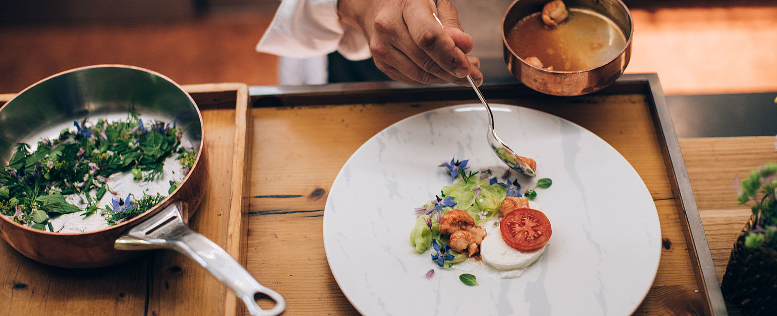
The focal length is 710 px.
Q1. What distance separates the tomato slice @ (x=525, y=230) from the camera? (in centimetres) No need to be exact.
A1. 55 centimetres.

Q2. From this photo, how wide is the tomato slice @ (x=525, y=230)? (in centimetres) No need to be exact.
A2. 4 centimetres.

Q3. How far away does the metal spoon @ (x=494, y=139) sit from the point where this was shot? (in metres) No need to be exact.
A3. 0.61 metres.

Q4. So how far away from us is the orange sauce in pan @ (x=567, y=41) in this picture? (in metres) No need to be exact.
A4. 0.65 metres.

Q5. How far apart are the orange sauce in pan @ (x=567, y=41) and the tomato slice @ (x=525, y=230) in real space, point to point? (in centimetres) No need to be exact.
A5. 20 centimetres.

